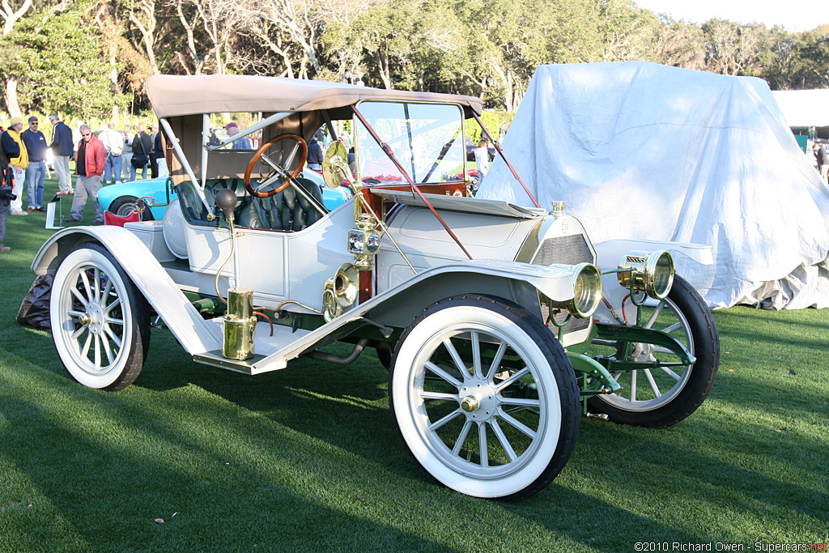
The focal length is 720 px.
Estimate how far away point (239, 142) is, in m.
8.05
